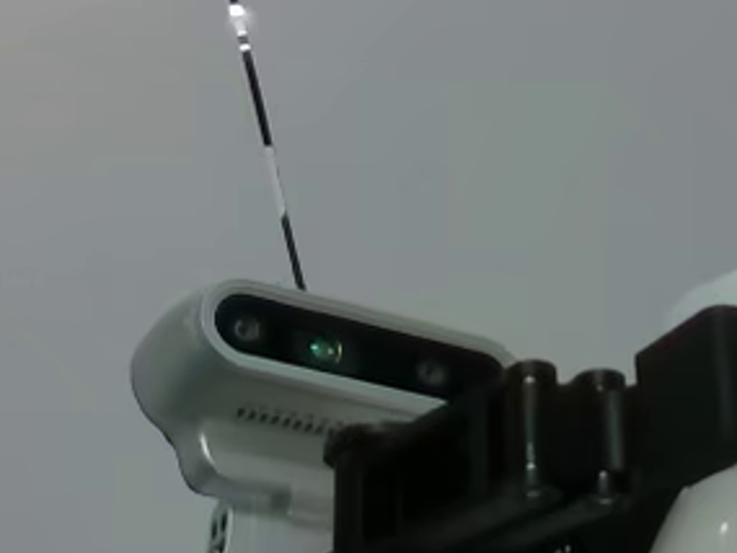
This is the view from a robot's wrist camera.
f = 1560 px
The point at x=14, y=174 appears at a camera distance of 0.778 m.
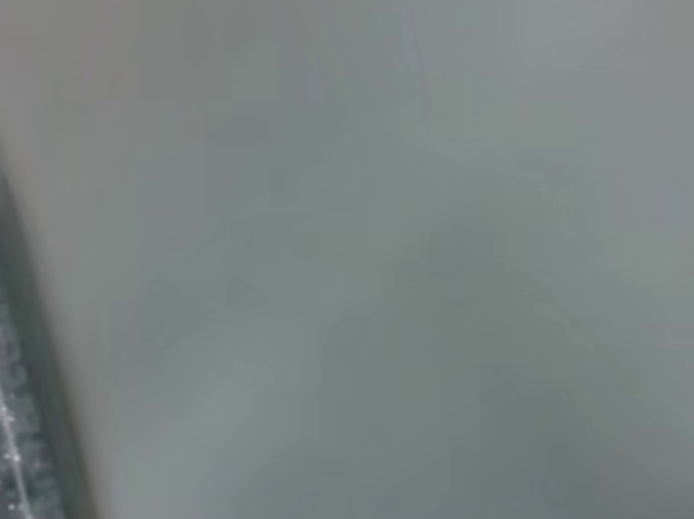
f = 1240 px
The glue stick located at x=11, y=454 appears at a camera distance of 0.182 m.
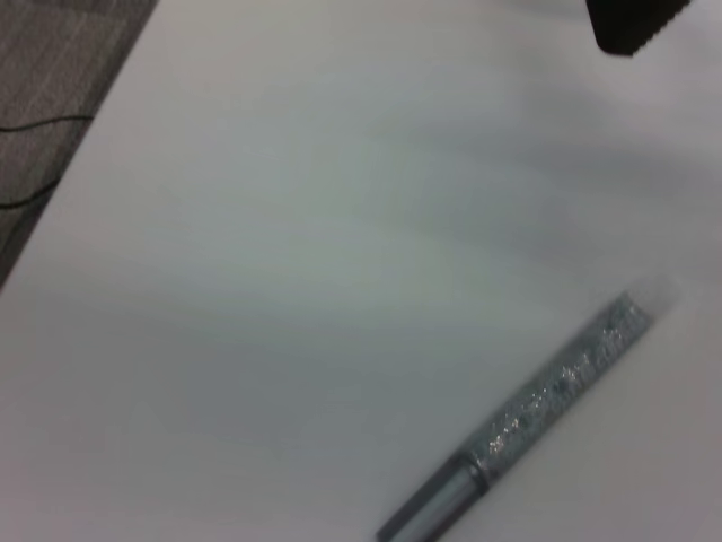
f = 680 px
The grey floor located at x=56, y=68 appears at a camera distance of 1.217 m.
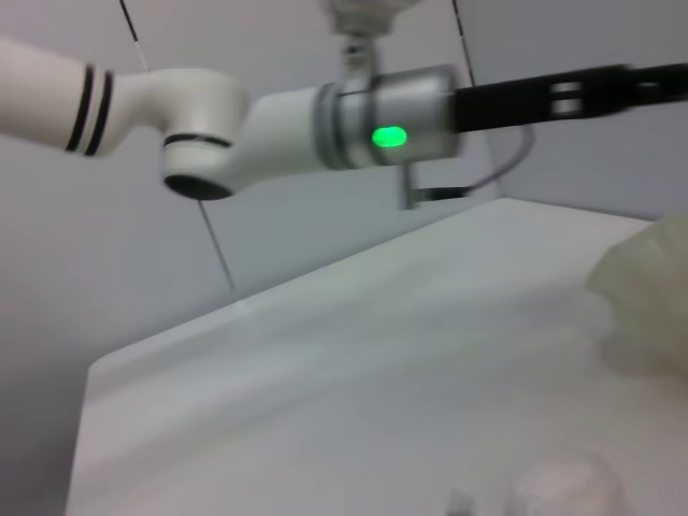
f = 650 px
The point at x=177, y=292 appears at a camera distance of 0.842 m.
